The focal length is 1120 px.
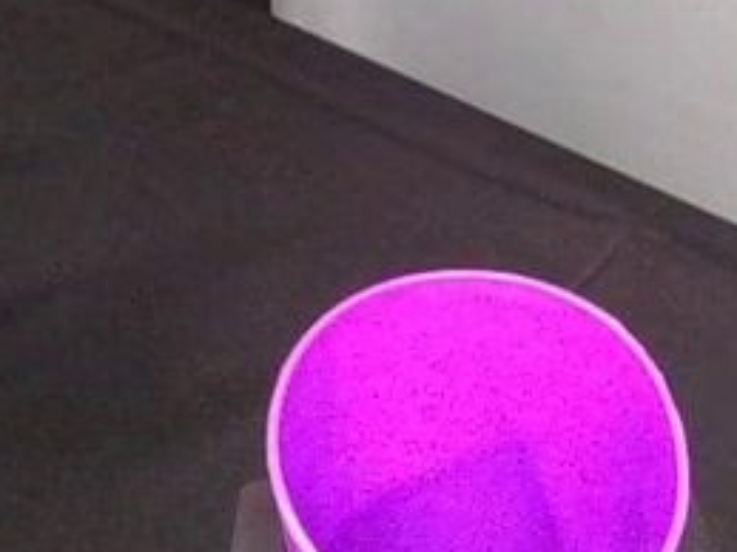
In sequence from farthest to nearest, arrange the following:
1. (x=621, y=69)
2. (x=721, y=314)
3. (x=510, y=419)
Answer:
(x=621, y=69)
(x=721, y=314)
(x=510, y=419)

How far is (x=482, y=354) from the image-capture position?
0.179 m

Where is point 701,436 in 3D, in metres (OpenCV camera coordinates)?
(0.115, 0.055, 0.390)

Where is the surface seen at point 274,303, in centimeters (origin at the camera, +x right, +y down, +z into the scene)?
(-3.6, 1.0, 43.5)

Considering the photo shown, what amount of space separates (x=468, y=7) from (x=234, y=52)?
13.21 inches

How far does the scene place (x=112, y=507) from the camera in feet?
1.165

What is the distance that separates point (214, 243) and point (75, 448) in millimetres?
118

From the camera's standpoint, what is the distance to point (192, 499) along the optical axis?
359 millimetres

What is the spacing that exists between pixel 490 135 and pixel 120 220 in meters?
0.182

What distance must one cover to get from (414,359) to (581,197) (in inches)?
13.21

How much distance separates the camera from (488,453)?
18.8 cm

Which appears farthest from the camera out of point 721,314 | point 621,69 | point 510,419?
point 621,69

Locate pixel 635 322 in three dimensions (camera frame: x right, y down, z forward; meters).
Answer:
(0.103, 0.018, 0.434)

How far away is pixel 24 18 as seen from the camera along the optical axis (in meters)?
0.617

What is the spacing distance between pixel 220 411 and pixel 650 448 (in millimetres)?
243

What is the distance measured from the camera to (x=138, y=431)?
14.97 inches

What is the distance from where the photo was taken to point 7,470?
365 millimetres

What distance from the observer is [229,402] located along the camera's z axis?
393 mm

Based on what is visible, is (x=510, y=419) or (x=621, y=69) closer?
(x=510, y=419)

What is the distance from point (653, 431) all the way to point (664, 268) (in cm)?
30.8

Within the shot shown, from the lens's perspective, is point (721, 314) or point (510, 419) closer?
point (510, 419)

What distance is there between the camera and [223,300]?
43.5 centimetres
